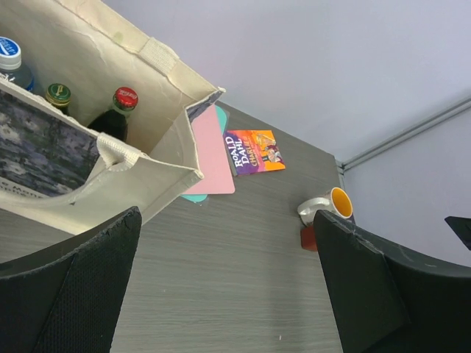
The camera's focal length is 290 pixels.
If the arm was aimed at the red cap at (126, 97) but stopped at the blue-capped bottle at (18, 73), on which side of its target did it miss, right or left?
left

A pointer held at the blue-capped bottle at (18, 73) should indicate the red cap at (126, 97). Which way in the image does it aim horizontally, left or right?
right

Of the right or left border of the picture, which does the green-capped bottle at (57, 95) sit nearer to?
left

